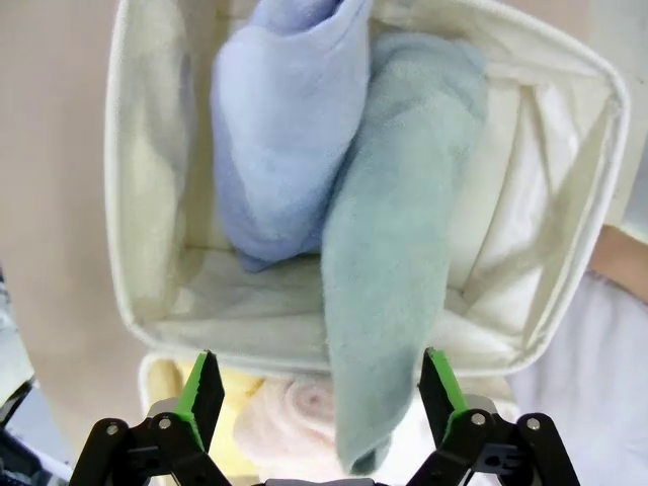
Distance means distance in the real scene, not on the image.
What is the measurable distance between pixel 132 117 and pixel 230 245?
164 mm

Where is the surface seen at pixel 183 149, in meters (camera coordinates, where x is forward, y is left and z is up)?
(0.215, 0.089, 0.065)

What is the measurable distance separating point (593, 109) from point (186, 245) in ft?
1.065

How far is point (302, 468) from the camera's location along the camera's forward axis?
215mm

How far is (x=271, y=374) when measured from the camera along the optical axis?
0.212 metres

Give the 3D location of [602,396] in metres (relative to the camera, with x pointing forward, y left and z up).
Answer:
(0.233, -0.239, -0.123)

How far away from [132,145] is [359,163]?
0.385 feet

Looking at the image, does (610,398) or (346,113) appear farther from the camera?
(610,398)

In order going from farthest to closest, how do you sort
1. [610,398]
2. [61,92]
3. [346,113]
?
[61,92] > [610,398] > [346,113]

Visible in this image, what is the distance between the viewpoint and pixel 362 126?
0.614 feet

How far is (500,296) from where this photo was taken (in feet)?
0.870

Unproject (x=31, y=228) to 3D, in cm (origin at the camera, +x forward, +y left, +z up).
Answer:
(31.5, 32.4, 2.7)

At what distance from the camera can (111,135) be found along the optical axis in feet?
0.489

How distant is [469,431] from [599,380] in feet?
0.866

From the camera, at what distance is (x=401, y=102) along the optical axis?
0.614 feet

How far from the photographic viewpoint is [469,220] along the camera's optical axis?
29.7cm

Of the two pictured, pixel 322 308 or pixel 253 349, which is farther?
pixel 322 308

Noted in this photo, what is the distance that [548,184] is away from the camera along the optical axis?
0.810 feet

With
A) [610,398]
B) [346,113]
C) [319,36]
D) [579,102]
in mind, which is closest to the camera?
[319,36]

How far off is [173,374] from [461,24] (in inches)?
12.34

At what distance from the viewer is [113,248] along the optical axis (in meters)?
0.173

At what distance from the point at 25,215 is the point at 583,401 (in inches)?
23.05

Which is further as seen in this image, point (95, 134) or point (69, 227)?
point (69, 227)
